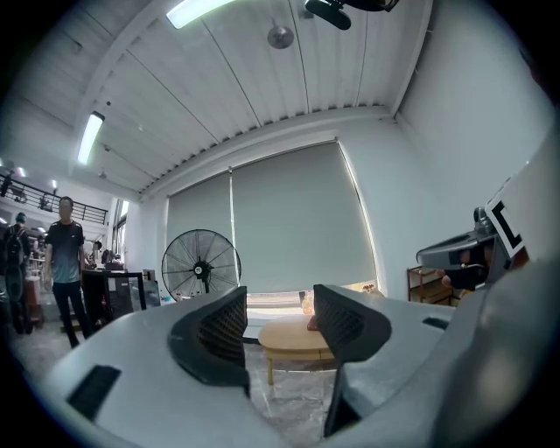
In this picture, how far from the camera is the table @ [293, 337] (cm)? Number only.
=> 83
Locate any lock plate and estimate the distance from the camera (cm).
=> no lock plate in this image
